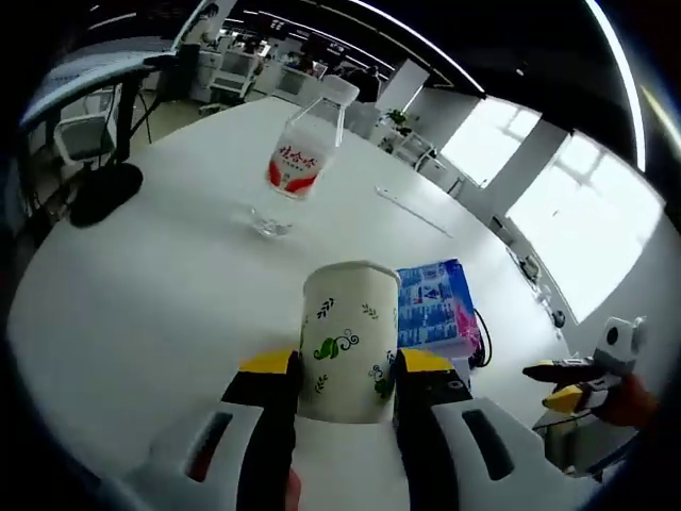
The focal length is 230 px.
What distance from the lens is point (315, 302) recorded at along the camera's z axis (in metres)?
0.111

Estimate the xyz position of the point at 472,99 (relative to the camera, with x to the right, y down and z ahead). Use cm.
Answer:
(264.0, -324.2, 333.5)

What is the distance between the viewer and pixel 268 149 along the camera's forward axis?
381mm

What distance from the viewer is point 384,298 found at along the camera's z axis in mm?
109

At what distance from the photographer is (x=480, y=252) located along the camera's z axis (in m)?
0.709

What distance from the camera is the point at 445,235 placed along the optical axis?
58.1 cm

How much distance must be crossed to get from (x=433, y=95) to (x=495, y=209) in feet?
13.805

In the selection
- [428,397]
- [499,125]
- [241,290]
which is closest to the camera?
[428,397]

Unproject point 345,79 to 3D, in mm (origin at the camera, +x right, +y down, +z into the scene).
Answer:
(-24, -2009, 2017)

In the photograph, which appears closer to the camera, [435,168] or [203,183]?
[203,183]

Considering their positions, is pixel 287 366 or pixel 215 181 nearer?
pixel 287 366

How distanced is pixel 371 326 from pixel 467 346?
0.347 ft

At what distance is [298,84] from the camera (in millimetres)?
1921

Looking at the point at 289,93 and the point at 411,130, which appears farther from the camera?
the point at 411,130

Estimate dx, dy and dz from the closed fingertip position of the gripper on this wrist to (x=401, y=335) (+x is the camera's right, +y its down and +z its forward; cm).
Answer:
(5.0, 2.1, 5.9)

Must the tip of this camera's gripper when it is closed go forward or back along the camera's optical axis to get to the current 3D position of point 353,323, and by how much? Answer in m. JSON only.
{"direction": "back", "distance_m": 0.026}

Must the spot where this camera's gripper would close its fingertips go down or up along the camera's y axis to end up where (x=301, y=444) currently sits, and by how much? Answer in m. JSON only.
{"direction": "down", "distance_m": 0.082}

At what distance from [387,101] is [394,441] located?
5971mm

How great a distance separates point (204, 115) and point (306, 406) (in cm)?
312.5

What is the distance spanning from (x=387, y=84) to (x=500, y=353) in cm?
587.9

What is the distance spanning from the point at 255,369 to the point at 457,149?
452.4 cm

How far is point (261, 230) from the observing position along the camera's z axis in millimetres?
229

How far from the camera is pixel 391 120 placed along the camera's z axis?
121.62 inches

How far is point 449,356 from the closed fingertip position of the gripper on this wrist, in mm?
97

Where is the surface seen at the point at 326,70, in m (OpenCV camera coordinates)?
(-0.305, -2.630, 2.428)

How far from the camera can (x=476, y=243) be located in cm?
76.7

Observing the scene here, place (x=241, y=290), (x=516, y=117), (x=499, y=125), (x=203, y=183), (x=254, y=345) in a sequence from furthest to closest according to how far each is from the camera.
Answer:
(x=499, y=125) > (x=516, y=117) > (x=203, y=183) > (x=241, y=290) > (x=254, y=345)
